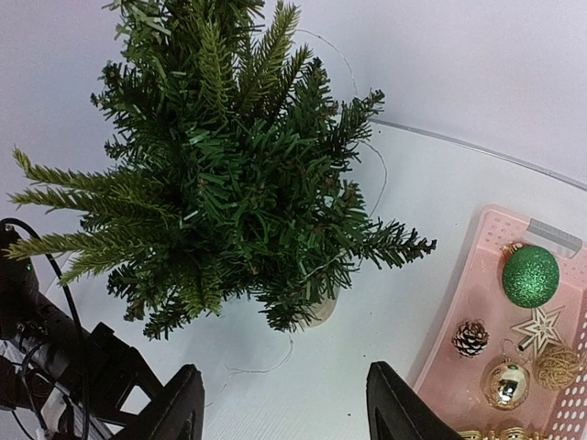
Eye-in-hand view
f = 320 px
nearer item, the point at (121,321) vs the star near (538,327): The star near (538,327).
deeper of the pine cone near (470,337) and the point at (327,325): The point at (327,325).
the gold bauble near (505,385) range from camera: 25.3 cm.
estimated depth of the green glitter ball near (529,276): 28.5 cm.
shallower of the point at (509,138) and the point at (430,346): The point at (430,346).
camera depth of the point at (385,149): 52.2 cm.
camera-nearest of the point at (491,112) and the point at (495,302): The point at (495,302).
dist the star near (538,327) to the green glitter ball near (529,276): 8.7 cm.
